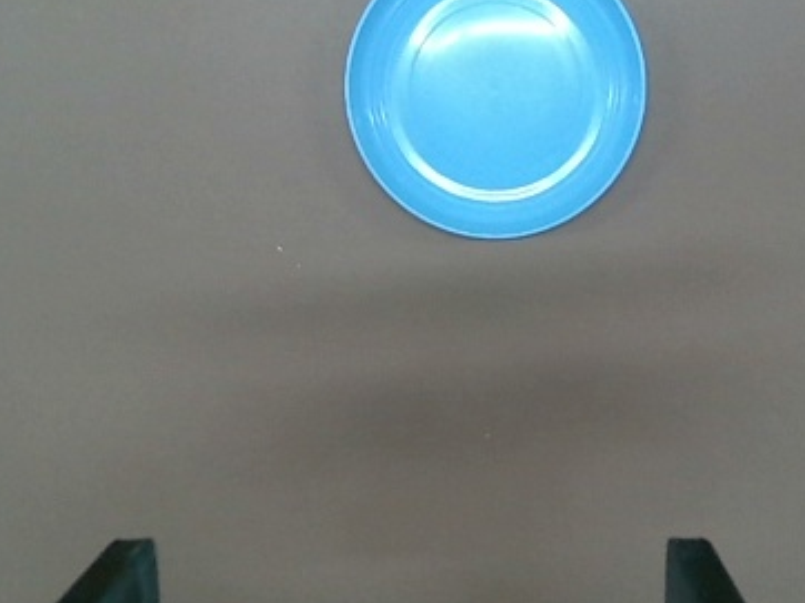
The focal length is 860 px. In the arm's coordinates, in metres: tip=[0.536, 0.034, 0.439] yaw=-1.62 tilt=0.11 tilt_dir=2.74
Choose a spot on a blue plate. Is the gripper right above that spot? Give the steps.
Blue plate: pixel (497, 87)
Spot straight below the gripper: (478, 200)
Offset right in the picture ≈ 0.014 m
Offset up in the picture ≈ 0.076 m
Picture right, in the arm's axes = (cos(yaw), sin(yaw)) = (cos(-1.62), sin(-1.62)) = (-0.049, -0.999)
Picture up, in the arm's axes = (-sin(yaw), cos(yaw)) = (0.999, -0.049)
Move = offset right * picture right + offset up * picture up = 0.014 * (-0.049, -0.999) + 0.076 * (0.999, -0.049) = (0.075, -0.018) m
New position = tip + move = (0.536, 0.034) + (0.075, -0.018) = (0.611, 0.016) m
Distance to move = sqrt(0.075^2 + (-0.018)^2) = 0.077 m
Lined up (within 0.02 m)? 0.077 >= 0.02, so no
